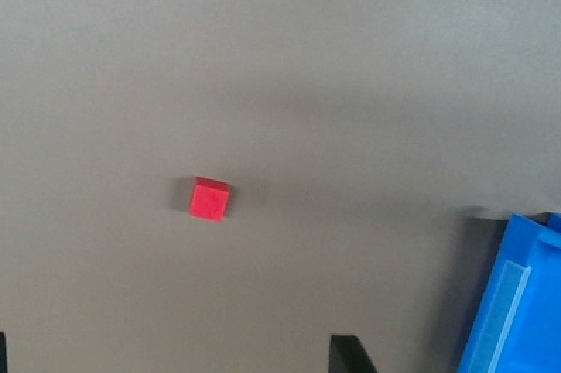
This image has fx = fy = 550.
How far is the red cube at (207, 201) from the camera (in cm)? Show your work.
Actual size ≈ 4.1 cm
Edge pixels: (204, 218), (213, 181)
Size in pixels = √((213 − 204)² + (218 − 181)²) = 38 px
Depth = focal length × actual size / size in pixels = 550 × 4.1 / 38 = 59.3 cm
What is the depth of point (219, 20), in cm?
56.4
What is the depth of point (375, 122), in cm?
59.4
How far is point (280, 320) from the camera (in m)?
0.651
